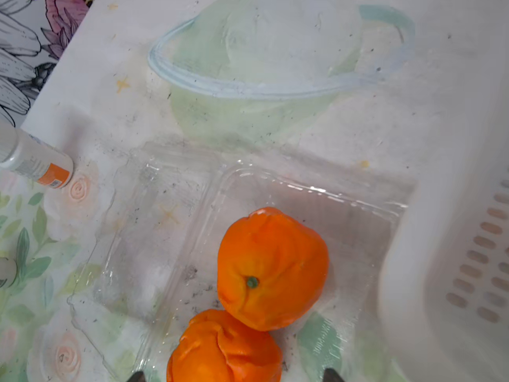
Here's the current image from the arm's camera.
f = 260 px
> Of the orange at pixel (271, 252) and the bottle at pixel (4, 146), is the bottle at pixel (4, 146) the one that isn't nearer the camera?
yes
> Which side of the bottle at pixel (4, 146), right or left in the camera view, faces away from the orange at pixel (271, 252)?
left
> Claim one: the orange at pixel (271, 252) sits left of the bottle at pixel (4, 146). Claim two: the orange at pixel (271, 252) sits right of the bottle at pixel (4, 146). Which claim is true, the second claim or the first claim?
the second claim
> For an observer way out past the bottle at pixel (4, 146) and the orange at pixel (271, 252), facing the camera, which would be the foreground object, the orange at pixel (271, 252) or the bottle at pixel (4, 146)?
the bottle
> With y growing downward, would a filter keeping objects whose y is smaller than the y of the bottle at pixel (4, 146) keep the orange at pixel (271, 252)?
no
